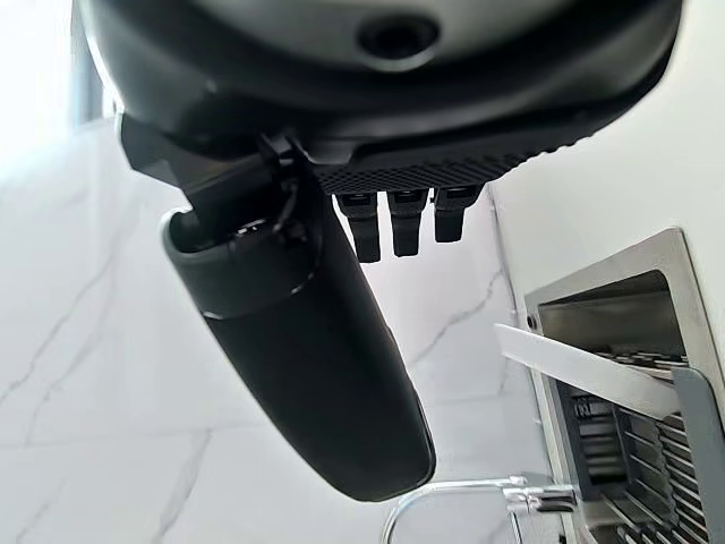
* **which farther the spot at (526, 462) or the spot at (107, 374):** spot at (107, 374)
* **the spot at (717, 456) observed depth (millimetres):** 189
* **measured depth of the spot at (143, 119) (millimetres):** 50
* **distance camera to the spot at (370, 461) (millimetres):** 75
